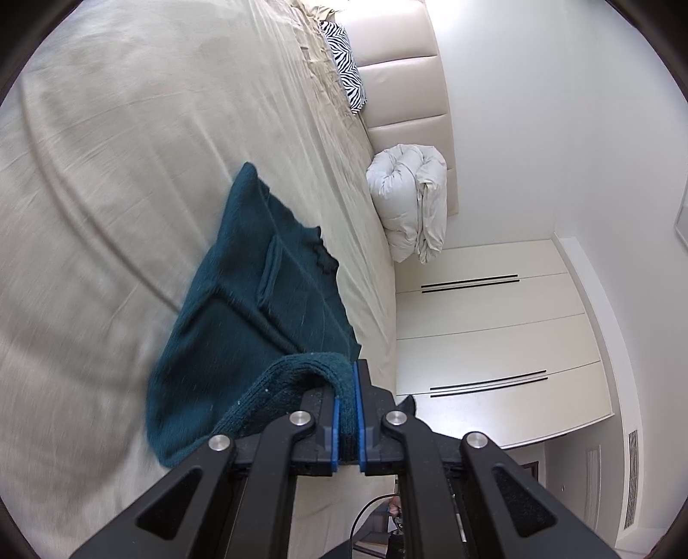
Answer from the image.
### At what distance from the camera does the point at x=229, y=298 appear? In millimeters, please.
About 220 mm.

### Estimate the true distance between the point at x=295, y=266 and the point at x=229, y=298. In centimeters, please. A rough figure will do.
Somewhere around 13 cm.

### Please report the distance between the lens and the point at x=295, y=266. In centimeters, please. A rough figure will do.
Roughly 34 cm.

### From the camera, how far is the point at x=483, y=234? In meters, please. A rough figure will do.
Looks like 2.25 m.

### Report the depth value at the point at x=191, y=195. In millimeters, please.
The depth is 188 mm.

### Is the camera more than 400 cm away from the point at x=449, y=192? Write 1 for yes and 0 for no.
0

